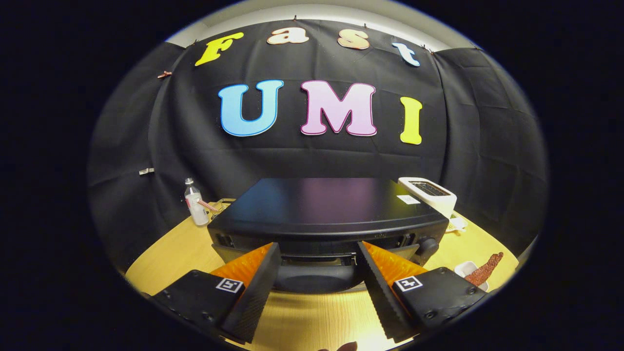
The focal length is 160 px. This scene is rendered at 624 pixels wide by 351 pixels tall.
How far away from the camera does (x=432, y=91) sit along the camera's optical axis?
2.211 feet

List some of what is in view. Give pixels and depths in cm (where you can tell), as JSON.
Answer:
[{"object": "white slot toaster", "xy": [429, 192], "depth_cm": 34.8}, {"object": "round black knob", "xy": [428, 245], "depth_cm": 15.5}, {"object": "small white dish", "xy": [465, 268]}, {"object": "clear plastic bottle", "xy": [195, 202]}, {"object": "light wooden table", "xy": [185, 243]}]

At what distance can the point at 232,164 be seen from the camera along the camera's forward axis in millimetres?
679

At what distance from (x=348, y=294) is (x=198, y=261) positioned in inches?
13.59

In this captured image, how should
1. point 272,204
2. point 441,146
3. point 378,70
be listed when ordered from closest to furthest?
point 272,204 → point 378,70 → point 441,146

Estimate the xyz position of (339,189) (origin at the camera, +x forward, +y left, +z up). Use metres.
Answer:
(0.286, -0.040, -0.016)

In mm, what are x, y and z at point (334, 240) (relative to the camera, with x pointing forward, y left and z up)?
(157, -19, -70)

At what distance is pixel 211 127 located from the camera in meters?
0.612

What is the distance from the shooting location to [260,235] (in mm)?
155

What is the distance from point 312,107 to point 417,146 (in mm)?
618

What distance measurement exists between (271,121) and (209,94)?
40.8 centimetres

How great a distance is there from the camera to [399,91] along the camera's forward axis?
0.665 meters

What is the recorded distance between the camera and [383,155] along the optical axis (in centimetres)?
75.1

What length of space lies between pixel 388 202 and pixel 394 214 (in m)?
0.044

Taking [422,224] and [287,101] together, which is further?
[287,101]

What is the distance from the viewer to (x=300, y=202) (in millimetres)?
232

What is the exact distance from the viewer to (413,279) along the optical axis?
63 millimetres
